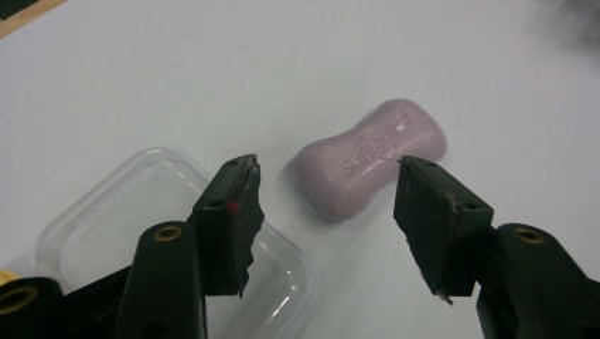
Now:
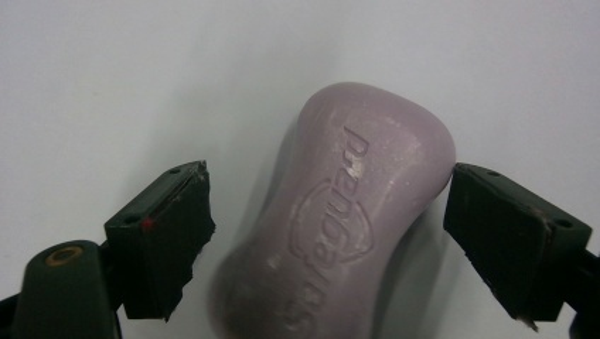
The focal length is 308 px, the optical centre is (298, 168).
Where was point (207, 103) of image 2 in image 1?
[308, 85]
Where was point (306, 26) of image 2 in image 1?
[372, 67]
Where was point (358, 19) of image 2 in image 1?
[401, 73]
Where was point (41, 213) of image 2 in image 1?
[193, 109]
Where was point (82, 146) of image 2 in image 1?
[229, 83]
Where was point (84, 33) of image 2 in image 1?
[248, 32]
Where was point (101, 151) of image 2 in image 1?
[239, 89]
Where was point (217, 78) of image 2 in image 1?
[317, 75]
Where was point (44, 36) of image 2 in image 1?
[225, 26]
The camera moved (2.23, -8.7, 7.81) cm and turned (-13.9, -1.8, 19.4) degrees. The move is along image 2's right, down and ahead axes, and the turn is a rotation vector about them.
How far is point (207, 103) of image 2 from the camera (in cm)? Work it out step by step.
Match in image 1: (308, 85)
Lens distortion: small
Corrected for the turn = (308, 85) rotated by (13.9, 1.8, -19.4) degrees = (275, -1)
Shift in y = -1 - 103 = -104 px
Pixels from centre = -1 - 168 = -169 px
Depth = (focal length · move down - pixels from centre · move ahead) / shift = (308 · (-8.7) - (-169) · 7.81) / (-104) = (-2679.6 - (-1319.89)) / (-104) = -1359.71 / (-104) = 13.1 cm
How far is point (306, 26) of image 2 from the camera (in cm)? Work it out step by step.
Match in image 1: (372, 67)
Lens distortion: small
Corrected for the turn = (372, 67) rotated by (13.9, 1.8, -19.4) degrees = (336, -49)
Shift in y = -49 - 26 = -75 px
Pixels from centre = -49 - 168 = -217 px
Depth = (focal length · move down - pixels from centre · move ahead) / shift = (308 · (-8.7) - (-217) · 7.81) / (-75) = (-2679.6 - (-1694.77)) / (-75) = -984.83 / (-75) = 13.1 cm
